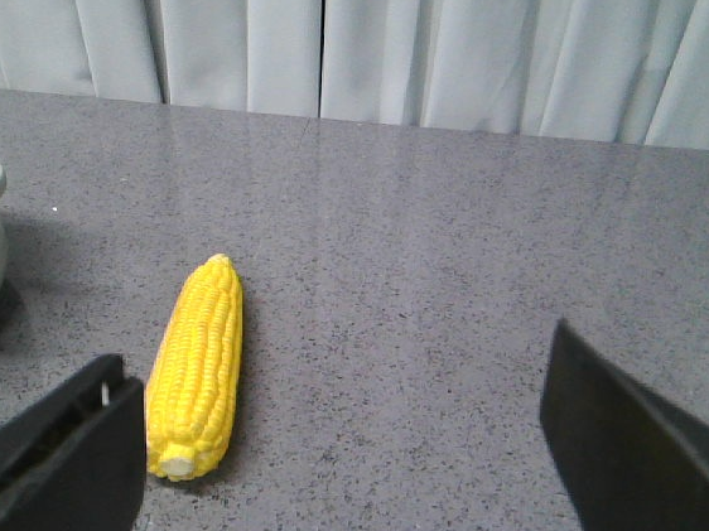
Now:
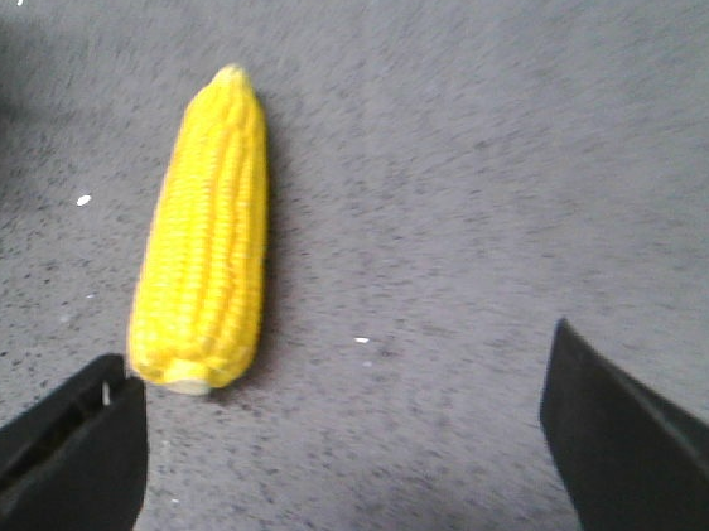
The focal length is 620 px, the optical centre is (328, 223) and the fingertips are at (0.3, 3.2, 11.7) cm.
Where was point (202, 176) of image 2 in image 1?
[197, 319]
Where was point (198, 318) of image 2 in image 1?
[191, 410]
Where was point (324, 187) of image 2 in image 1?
[285, 342]
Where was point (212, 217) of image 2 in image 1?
[204, 345]
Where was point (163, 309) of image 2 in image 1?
[165, 405]
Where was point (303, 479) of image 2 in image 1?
out of view
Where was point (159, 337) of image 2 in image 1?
[161, 423]
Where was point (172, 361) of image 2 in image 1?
[168, 444]
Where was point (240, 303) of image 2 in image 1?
[221, 404]
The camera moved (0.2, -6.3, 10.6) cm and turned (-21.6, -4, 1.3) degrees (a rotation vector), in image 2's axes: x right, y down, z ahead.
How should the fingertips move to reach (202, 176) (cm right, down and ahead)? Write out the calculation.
In image 1: (197, 319)
Lens distortion: small
Without the rotation = (197, 319) rotated by (21.6, 4, -1.3) degrees = (240, 85)
Disparity in y = 85 − 176 = -91 px
Pixels from centre = 85 − 223 = -138 px
Depth = (focal length × move down − pixels from centre × move ahead) ÷ disparity = (620 × (-6.3) − (-138) × 10.6) ÷ (-91) = (-3906 − (-1462.8)) ÷ (-91) = -2443.2 ÷ (-91) = 26.8 cm
Right of the camera = (x − centre x) × depth ÷ focal length = (202 − 328) × 26.8 ÷ 620 = -5.4 cm
Down from the camera = (y − centre y) × depth ÷ focal length = (176 − 223) × 26.8 ÷ 620 = -2.0 cm
Offset = (right, down, depth) − fingertips = (-5.4, -2.0, 26.8) − (0.3, 3.2, 11.7) = (-5.7, -5.2, 15.1) cm
Is that point where the fingertips would close? no
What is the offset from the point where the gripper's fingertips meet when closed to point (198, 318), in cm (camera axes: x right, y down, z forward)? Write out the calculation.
In image 1: (191, 410)
Lens distortion: small
Without the rotation = (191, 410) rotated by (21.6, 4, -1.3) degrees = (242, 172)
Disparity in y = 172 − 318 = -146 px
Pixels from centre = 172 − 223 = -51 px
Depth = (focal length × move down − pixels from centre × move ahead) ÷ disparity = (620 × (-6.3) − (-51) × 10.6) ÷ (-146) = (-3906 − (-540.6)) ÷ (-146) = -3365.4 ÷ (-146) = 23.1 cm
Right of the camera = (x − centre x) × depth ÷ focal length = (198 − 328) × 23.1 ÷ 620 = -4.8 cm
Down from the camera = (y − centre y) × depth ÷ focal length = (318 − 223) × 23.1 ÷ 620 = 3.5 cm
Offset = (right, down, depth) − fingertips = (-4.8, 3.5, 23.1) − (0.3, 3.2, 11.7) = (-5.1, 0.3, 11.4) cm
Is that point where the fingertips would close? no
